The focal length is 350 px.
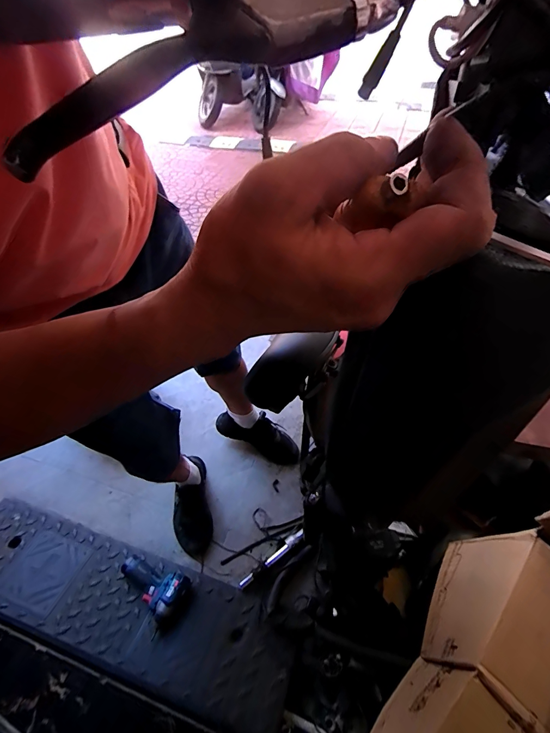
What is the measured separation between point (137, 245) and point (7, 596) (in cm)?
101.4

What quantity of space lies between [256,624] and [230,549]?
0.629 ft

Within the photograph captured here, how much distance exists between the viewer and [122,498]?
110.7 centimetres

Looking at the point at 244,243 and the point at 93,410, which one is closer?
the point at 244,243

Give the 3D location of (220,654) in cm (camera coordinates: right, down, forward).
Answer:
(-12.7, 67.6, 83.1)

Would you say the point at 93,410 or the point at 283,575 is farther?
the point at 283,575

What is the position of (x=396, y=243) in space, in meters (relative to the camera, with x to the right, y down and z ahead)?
(0.047, -0.048, 0.138)

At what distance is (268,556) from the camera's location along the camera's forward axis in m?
0.99

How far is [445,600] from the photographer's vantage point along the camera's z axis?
0.69 metres

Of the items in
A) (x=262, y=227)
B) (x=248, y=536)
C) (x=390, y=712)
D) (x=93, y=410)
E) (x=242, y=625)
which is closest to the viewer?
(x=262, y=227)

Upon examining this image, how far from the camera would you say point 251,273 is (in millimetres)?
154

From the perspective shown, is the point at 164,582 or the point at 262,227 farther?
the point at 164,582

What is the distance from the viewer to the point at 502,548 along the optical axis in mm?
655

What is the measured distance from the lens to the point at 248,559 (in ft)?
3.24

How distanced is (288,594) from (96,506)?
62.8cm

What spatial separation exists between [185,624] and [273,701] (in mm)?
257

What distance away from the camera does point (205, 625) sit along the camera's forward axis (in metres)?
0.87

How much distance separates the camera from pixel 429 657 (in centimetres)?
62.9

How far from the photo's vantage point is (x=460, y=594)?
0.66 m

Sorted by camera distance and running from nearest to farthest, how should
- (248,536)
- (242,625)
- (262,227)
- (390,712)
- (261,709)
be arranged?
(262,227)
(390,712)
(261,709)
(242,625)
(248,536)

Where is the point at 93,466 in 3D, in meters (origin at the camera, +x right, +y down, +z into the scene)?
(-0.589, 0.324, 1.149)

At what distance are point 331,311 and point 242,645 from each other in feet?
3.26

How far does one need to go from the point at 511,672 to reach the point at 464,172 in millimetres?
666
